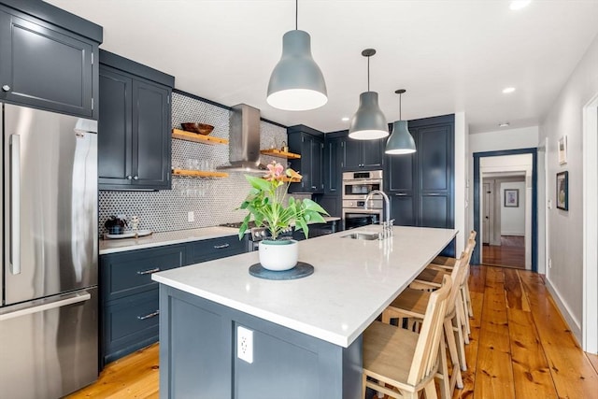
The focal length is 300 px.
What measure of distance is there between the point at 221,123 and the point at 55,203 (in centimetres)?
235

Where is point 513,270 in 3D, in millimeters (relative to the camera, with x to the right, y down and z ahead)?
(3703, 1226, 5125)

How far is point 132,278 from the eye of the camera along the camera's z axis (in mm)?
2314

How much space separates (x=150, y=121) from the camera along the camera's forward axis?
110 inches

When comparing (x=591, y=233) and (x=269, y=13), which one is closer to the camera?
(x=269, y=13)

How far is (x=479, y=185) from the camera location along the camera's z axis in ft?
18.3

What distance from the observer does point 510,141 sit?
5.23 m

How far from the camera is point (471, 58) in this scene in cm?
255

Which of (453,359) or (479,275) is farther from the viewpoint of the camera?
(479,275)

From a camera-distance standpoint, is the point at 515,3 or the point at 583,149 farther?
the point at 583,149

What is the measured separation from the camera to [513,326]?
9.41 feet

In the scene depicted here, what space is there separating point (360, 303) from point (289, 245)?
1.54ft

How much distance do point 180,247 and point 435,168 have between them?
364 centimetres

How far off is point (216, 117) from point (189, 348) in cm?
303

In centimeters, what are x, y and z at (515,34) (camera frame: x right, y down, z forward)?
(158, -120, 216)

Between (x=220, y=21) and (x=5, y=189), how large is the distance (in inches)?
64.0

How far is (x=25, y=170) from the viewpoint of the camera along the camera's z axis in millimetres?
1673

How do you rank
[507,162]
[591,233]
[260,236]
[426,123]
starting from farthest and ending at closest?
1. [507,162]
2. [426,123]
3. [591,233]
4. [260,236]

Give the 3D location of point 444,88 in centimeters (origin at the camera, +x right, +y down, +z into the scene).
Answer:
(159, -122, 325)

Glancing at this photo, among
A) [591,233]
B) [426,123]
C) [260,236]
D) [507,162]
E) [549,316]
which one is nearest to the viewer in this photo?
[260,236]

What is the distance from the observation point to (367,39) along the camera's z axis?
2232 millimetres

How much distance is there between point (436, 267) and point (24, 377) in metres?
2.97

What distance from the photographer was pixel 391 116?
4.38m
